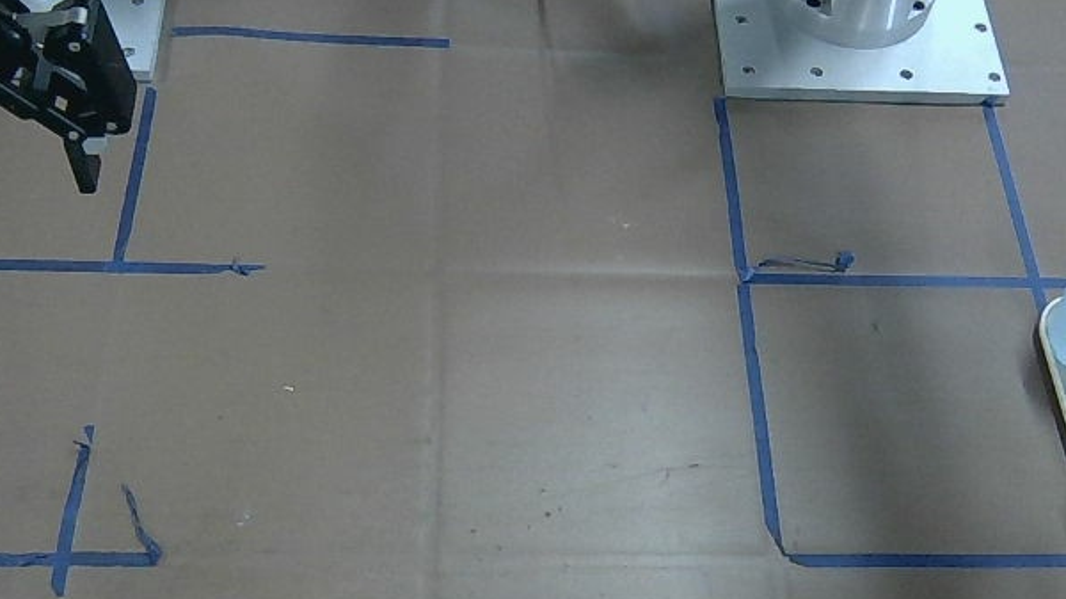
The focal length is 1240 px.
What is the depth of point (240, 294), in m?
0.953
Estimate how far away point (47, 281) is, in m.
0.949
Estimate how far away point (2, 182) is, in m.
0.994
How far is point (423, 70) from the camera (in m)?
1.080
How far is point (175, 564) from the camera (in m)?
0.844
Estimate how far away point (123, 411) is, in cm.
89.9
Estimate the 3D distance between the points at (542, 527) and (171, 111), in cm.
48.4
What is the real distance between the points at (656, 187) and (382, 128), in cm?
23.4
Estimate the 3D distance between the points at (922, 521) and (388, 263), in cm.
44.8
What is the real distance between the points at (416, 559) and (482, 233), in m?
0.278
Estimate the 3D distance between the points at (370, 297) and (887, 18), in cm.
51.9
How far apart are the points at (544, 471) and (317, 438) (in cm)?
16.7
